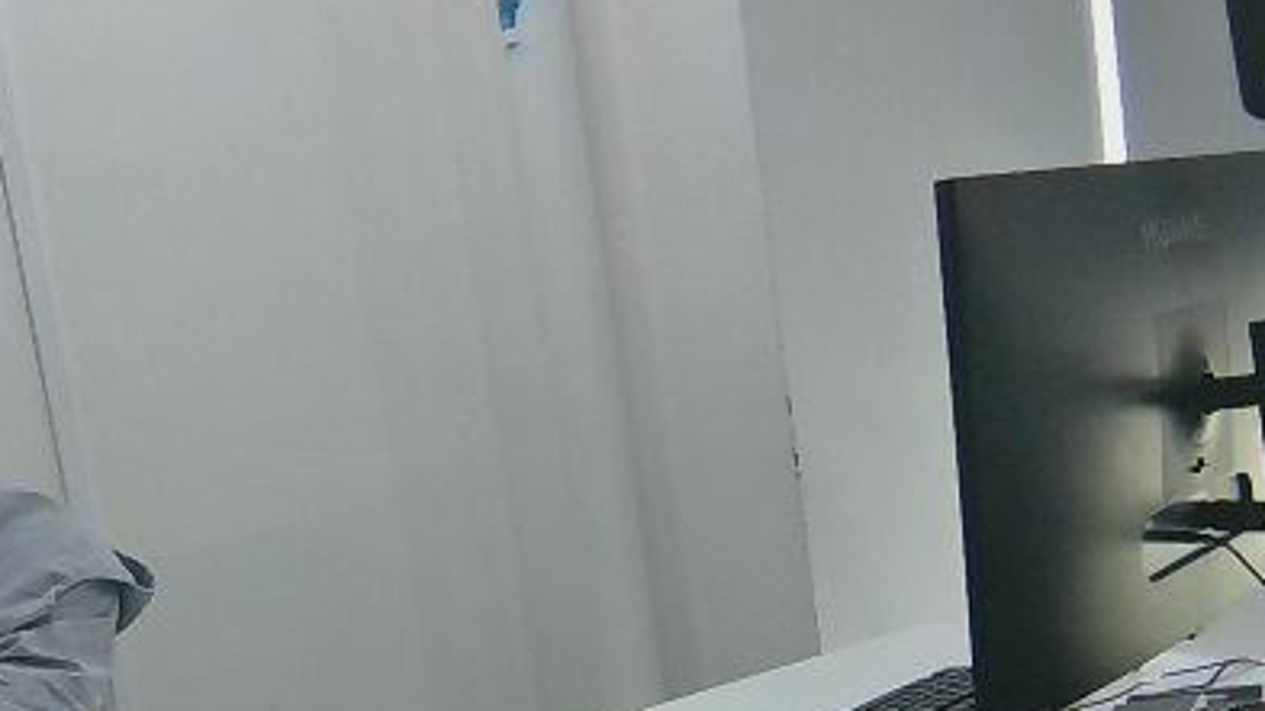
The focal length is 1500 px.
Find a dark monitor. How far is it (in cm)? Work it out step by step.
Position in the image: (1105, 284)
Edges: (1111, 165), (1150, 656)
Size in pixels = √((1150 − 1111)² + (656 − 165)²) = 493 px
Physical size ≈ 31.4 cm
Depth = focal length × physical size ÷ size in pixels = 1500 × 31.4 ÷ 493 = 95.5 cm
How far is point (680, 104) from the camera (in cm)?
234.7
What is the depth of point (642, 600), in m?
2.665
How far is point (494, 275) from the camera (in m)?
2.829
